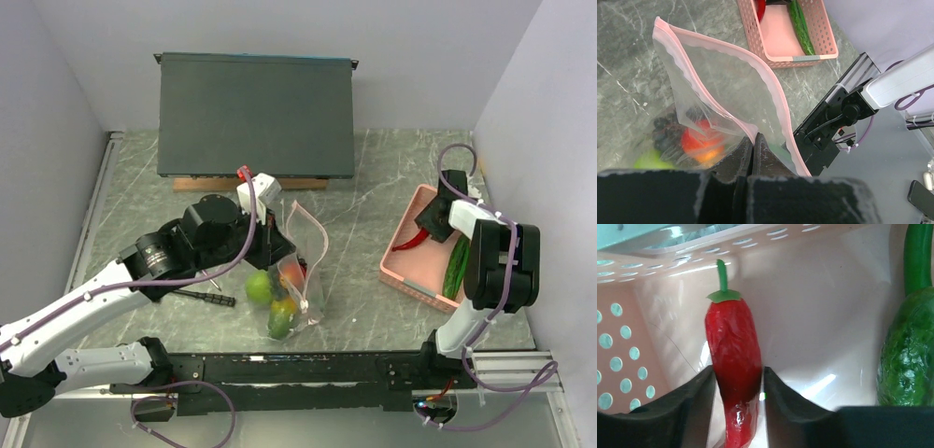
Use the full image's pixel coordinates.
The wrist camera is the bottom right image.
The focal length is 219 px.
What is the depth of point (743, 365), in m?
0.121
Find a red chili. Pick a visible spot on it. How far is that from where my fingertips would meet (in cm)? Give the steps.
Where the fingertips would meet: pixel (738, 370), depth ≈ 14.9 cm
Red chili: pixel (731, 336), depth ≈ 11.5 cm
Ahead = object depth - fingertip depth = 11.5 - 14.9 = -3.4 cm
Right of the fingertips ≈ -0.3 cm
Down from the fingertips ≈ -2.2 cm
Distance = sqrt(ahead^2 + right^2 + down^2) = sqrt((-3.4)^2 + (-0.3)^2 + (-2.2)^2) = 4.1 cm
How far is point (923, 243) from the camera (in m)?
0.096
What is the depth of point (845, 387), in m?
0.146
